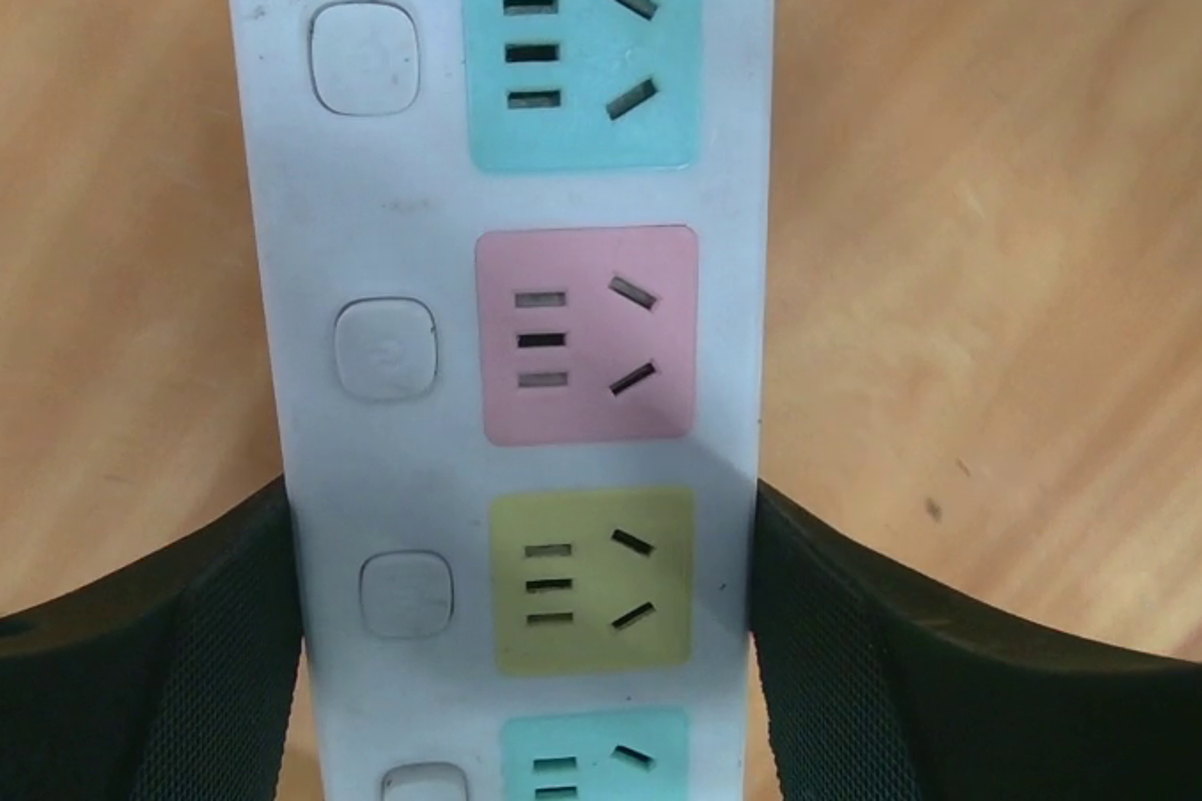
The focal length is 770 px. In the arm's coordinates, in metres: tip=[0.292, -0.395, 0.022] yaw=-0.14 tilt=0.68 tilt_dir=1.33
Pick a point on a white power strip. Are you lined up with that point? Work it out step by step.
White power strip: pixel (507, 101)
Where the gripper would land if lowered straight down: (536, 480)
Gap right in the image ≈ -0.007 m
Gap up in the image ≈ 0.065 m
Image right, in the arm's axes = (cos(yaw), sin(yaw)) = (cos(-0.14), sin(-0.14)) = (0.990, -0.140)
Image up, in the arm's axes = (-sin(yaw), cos(yaw)) = (0.140, 0.990)
Move = gap right * image right + gap up * image up = -0.007 * (0.990, -0.140) + 0.065 * (0.140, 0.990) = (0.002, 0.065) m
New position = tip + move = (0.292, -0.395) + (0.002, 0.065) = (0.294, -0.330) m
Length of the move = sqrt(0.002^2 + 0.065^2) = 0.065 m
Lined up (within 0.02 m)? 0.065 >= 0.02, so no
